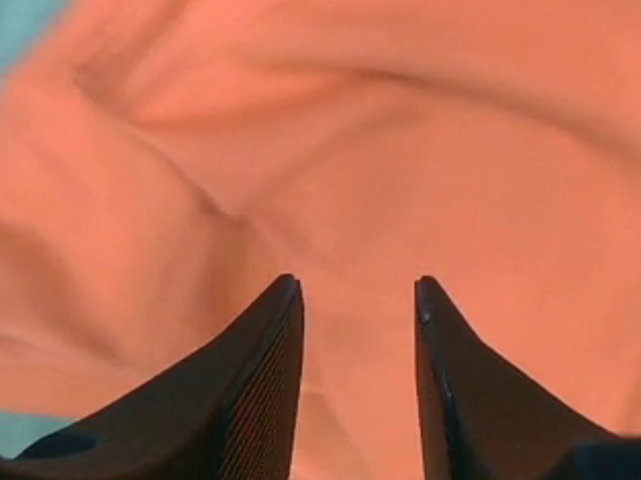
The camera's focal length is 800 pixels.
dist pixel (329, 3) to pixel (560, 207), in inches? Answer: approx. 3.2 inches
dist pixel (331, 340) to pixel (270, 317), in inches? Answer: approx. 4.3 inches
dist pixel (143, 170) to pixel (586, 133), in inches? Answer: approx. 4.6 inches
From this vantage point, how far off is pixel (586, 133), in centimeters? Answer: approx. 20.0 centimeters
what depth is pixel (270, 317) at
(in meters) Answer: approx. 0.120 meters
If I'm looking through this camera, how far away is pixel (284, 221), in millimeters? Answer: approx. 216 millimeters
